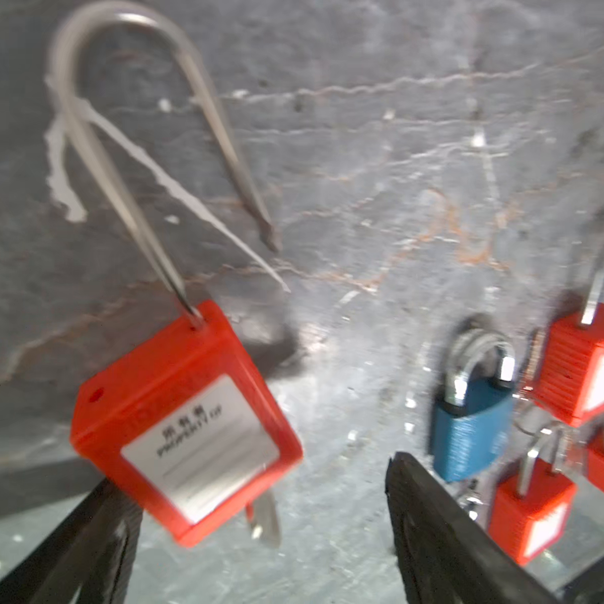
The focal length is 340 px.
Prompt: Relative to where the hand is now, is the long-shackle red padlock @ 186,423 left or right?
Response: For the long-shackle red padlock @ 186,423, it's left.

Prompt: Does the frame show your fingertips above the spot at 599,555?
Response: Yes.

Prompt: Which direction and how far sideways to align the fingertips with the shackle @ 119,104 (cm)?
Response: It's 2.9 centimeters left.

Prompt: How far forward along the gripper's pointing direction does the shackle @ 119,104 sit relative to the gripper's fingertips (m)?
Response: Around 0.016 meters forward.

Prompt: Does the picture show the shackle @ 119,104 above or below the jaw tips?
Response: In the picture, the shackle @ 119,104 is above the jaw tips.

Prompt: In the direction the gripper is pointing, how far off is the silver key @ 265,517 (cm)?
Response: 1.7 centimeters.

